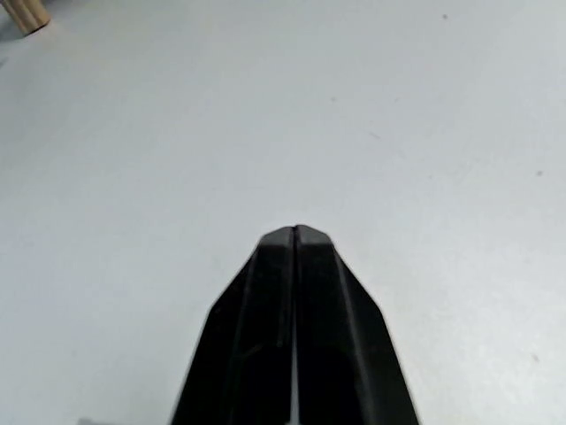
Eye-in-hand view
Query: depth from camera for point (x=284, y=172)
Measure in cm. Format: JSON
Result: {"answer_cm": 13}
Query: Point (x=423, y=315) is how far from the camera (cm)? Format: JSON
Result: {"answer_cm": 9}
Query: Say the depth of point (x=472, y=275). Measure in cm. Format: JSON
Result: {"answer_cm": 9}
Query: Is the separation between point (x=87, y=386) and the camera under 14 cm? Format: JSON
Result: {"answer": true}
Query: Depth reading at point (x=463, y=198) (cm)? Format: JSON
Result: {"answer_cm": 11}
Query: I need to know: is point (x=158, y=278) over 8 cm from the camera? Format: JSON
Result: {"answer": true}
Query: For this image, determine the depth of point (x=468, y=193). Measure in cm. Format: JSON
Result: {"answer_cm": 11}
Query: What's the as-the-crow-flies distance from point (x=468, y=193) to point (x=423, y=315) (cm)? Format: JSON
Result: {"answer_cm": 5}
